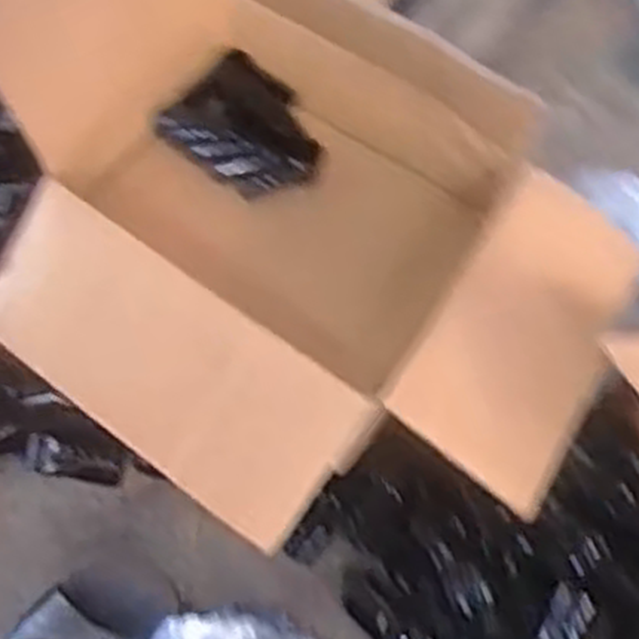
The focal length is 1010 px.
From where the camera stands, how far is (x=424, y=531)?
2.721 feet

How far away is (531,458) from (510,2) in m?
0.560

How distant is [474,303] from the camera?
0.778m

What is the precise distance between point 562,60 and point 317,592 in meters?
0.618

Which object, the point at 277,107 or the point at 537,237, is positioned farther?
the point at 277,107

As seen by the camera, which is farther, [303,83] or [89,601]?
[303,83]

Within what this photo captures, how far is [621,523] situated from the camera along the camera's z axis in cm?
80.9

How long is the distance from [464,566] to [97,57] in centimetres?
51.3

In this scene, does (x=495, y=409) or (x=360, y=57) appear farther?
(x=360, y=57)

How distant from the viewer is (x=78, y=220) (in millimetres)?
763

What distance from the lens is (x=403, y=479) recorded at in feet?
2.743

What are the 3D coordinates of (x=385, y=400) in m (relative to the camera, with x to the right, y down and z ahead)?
(0.046, 0.057, 0.728)

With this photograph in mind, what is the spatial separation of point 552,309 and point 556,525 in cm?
16.9

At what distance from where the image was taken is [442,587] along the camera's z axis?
0.815 meters

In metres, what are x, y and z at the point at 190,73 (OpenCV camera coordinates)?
(-0.121, -0.232, 0.933)

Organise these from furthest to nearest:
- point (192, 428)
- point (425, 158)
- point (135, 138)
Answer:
point (425, 158) → point (135, 138) → point (192, 428)

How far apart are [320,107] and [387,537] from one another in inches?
16.43

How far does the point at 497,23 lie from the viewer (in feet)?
3.551

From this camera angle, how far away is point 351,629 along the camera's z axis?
2.724ft

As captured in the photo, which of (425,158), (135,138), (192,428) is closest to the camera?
(192,428)

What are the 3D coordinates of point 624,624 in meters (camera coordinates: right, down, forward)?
(0.226, 0.227, 0.792)

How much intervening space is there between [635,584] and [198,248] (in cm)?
45.4

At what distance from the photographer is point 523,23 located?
109.2cm
